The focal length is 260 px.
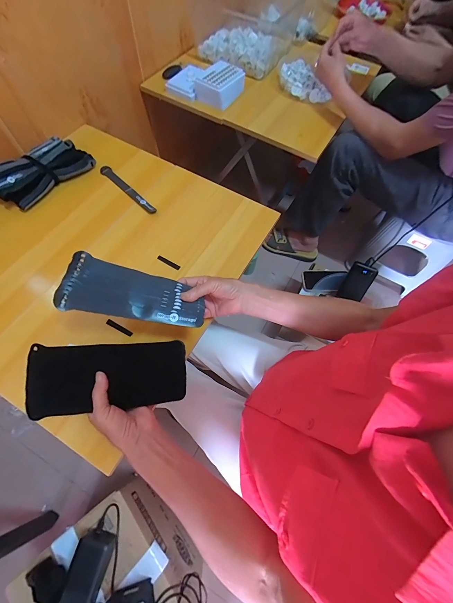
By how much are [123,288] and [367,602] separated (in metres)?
0.385

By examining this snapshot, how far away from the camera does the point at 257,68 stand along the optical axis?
82.9 cm

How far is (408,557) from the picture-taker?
15.6 centimetres

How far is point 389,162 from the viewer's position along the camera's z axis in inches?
28.73

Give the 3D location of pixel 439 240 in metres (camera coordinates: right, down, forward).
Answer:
(0.701, -0.200, 0.865)

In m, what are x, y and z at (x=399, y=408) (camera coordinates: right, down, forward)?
(0.124, 0.077, 0.188)

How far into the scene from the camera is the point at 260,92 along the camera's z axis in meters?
0.852

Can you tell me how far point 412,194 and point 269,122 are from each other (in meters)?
0.502

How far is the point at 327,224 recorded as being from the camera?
1291 millimetres

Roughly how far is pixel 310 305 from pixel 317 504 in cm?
26.7

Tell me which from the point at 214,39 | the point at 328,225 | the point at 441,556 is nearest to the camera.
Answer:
the point at 441,556

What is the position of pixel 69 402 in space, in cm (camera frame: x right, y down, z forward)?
(-20.3, 13.2, 34.0)

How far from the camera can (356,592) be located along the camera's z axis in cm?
16.3

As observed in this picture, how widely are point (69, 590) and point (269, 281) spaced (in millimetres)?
995

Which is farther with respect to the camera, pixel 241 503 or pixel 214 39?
pixel 214 39

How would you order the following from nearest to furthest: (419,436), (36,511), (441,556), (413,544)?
(441,556)
(413,544)
(419,436)
(36,511)

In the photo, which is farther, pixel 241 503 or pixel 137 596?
pixel 137 596

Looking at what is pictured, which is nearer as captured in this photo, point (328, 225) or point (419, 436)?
point (419, 436)

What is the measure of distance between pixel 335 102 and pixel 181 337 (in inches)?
32.24

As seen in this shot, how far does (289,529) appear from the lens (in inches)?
8.52

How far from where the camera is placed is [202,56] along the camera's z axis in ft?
2.869

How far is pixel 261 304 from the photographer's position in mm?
429

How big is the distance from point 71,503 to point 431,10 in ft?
7.053
